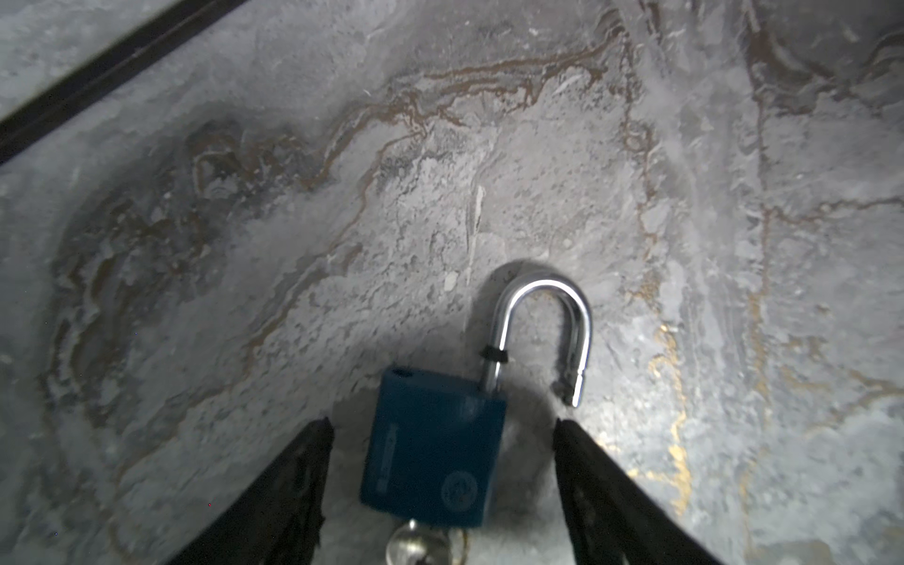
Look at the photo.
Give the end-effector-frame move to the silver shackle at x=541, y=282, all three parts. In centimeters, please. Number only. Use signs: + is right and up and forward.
[3.2, 3.8, 2.5]

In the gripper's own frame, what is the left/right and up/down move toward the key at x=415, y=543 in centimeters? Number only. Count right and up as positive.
[-0.8, -3.1]

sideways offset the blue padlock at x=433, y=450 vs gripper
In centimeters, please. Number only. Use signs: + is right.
-0.2

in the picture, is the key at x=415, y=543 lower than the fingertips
yes

